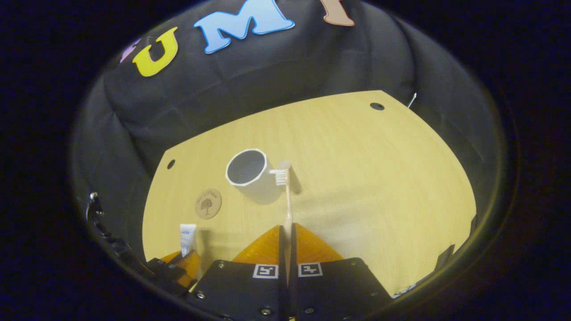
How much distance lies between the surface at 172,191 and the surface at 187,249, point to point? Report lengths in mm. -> approx. 304 mm
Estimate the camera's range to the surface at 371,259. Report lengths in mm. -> approx. 182 mm
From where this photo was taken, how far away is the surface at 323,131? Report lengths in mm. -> approx. 386 mm
